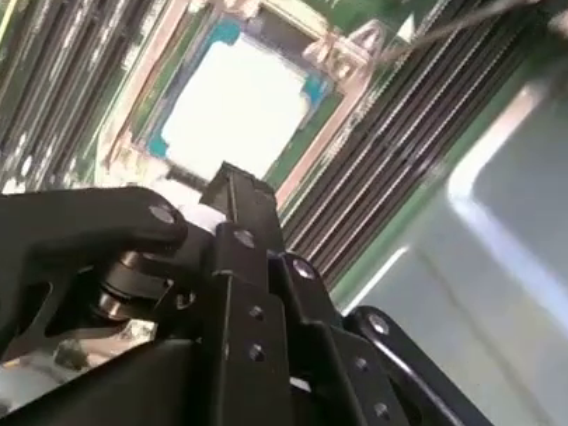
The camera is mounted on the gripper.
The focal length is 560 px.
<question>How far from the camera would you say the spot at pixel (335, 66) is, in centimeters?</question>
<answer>Looks like 20.0 cm.</answer>
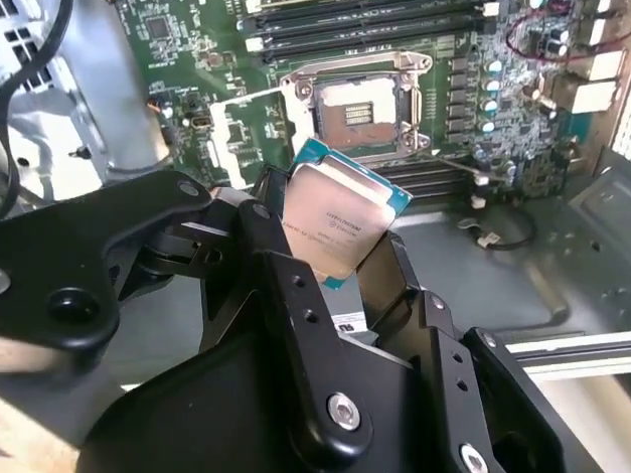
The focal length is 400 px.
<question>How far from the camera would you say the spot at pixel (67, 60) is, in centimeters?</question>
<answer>Looks like 27.3 cm.</answer>
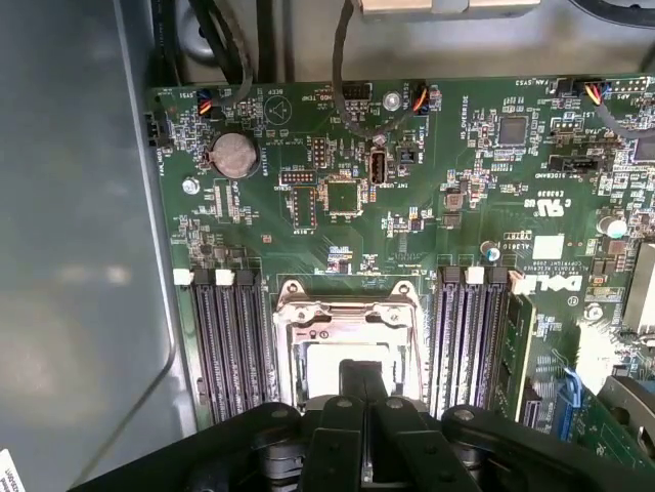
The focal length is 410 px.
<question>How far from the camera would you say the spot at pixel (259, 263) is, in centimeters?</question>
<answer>Looks like 20.2 cm.</answer>
